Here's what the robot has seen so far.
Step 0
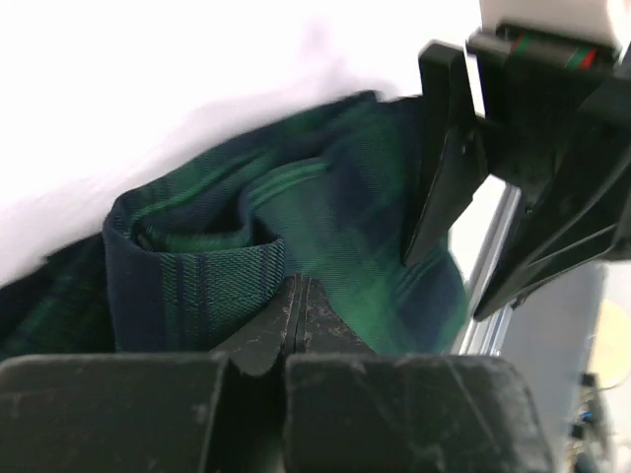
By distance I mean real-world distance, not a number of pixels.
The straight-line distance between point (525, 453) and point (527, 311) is 59.8 centimetres.
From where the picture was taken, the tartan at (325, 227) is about 18.6 centimetres away.
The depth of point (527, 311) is 54.8 centimetres.
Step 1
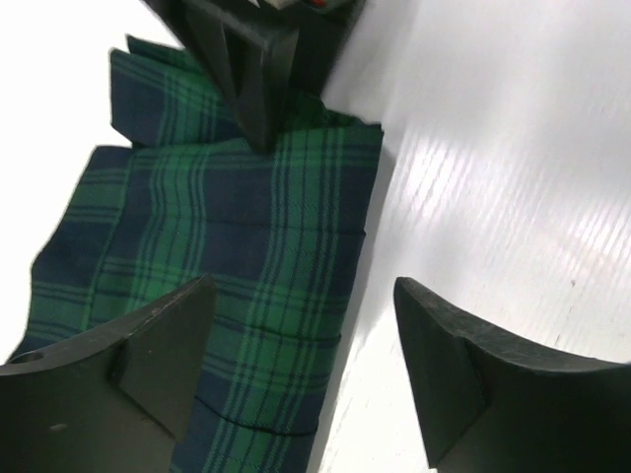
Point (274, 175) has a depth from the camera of 21.0 centimetres.
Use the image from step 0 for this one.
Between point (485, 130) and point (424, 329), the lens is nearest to point (485, 130).
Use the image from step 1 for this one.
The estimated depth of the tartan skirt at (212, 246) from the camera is 22.4 centimetres.
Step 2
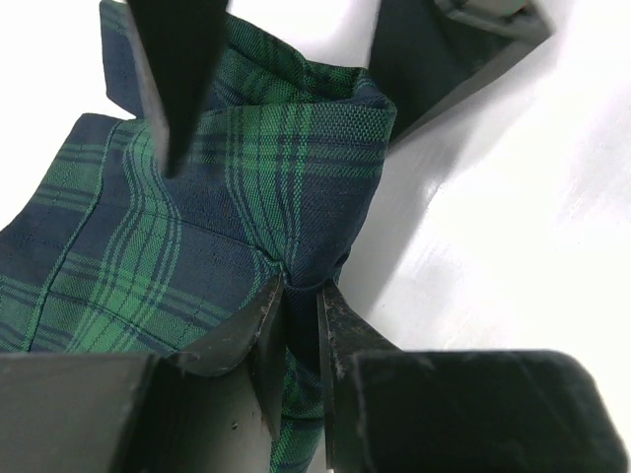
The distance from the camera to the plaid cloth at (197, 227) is 16.8 centimetres.
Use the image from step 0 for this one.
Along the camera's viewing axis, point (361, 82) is 27.3 centimetres out.
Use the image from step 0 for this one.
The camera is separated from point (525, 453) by 2.9 centimetres.
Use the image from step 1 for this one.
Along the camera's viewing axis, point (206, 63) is 18.5 centimetres out.
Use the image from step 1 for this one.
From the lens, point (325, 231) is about 20.2 centimetres away.
